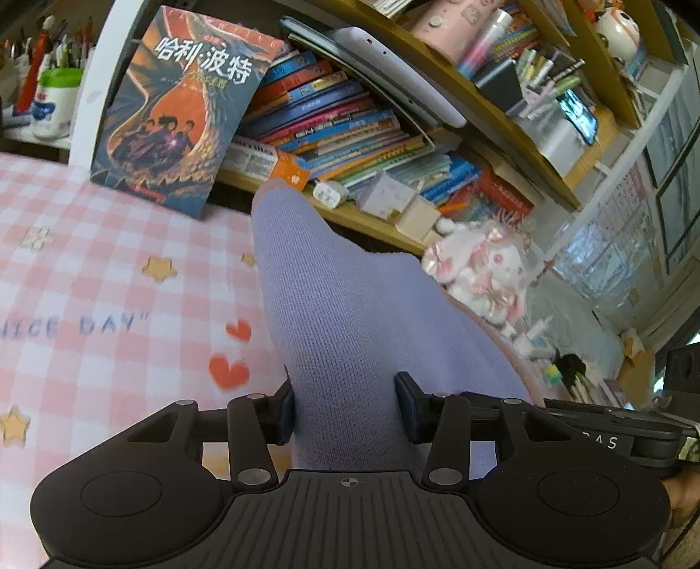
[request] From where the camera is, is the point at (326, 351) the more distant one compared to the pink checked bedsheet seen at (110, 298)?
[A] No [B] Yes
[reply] A
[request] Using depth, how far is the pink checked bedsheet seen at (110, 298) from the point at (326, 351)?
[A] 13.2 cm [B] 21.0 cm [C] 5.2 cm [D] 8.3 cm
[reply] B
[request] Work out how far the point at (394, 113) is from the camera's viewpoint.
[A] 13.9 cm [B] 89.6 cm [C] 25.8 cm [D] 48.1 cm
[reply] D
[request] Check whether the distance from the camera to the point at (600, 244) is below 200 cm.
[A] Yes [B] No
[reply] A
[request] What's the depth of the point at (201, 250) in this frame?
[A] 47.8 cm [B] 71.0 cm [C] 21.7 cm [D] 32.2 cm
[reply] D
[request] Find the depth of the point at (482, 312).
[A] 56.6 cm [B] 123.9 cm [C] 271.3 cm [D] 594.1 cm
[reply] A
